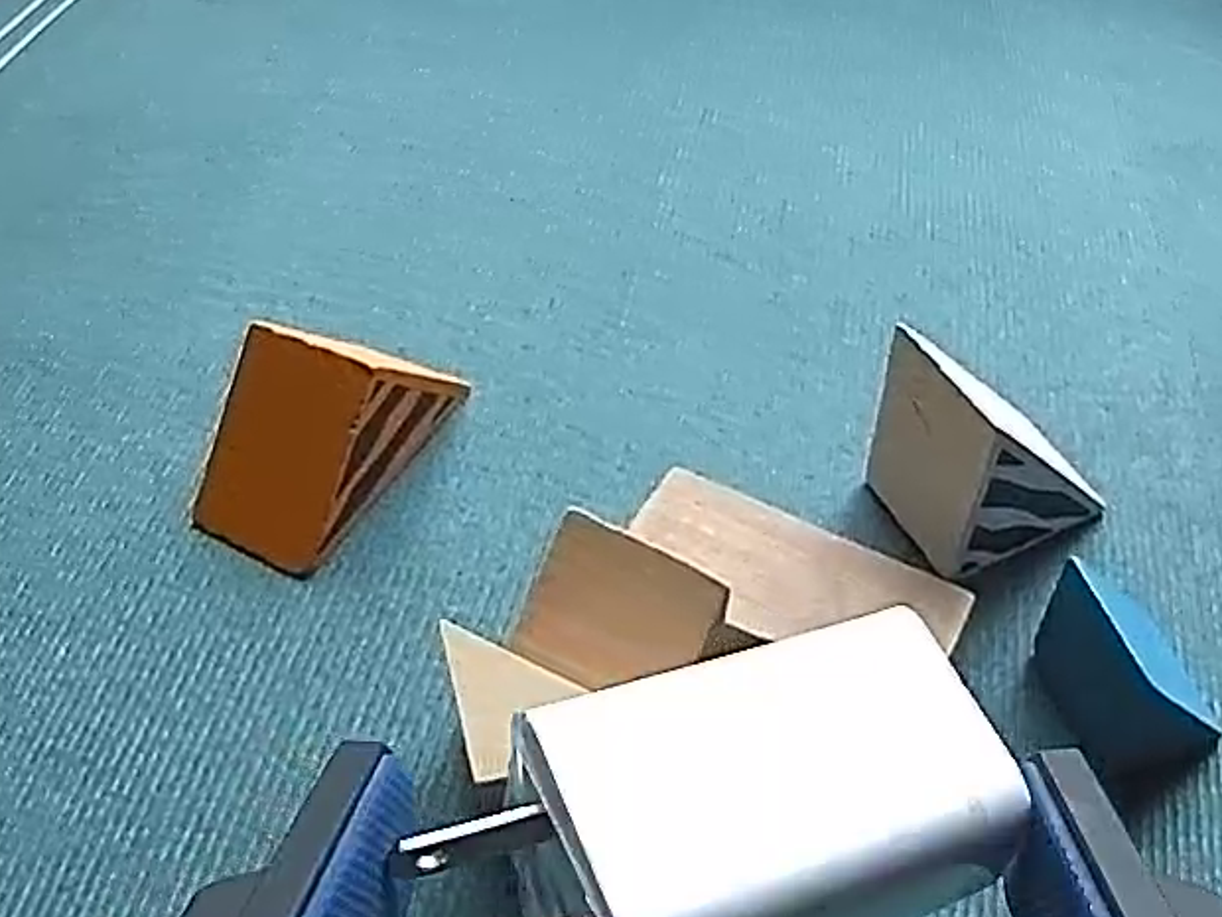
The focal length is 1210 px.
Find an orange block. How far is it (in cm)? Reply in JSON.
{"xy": [322, 424], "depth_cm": 21.3}
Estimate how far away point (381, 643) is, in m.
0.205
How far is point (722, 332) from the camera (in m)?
0.271
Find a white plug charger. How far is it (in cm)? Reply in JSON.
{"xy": [716, 825], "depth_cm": 10.5}
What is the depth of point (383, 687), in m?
0.199
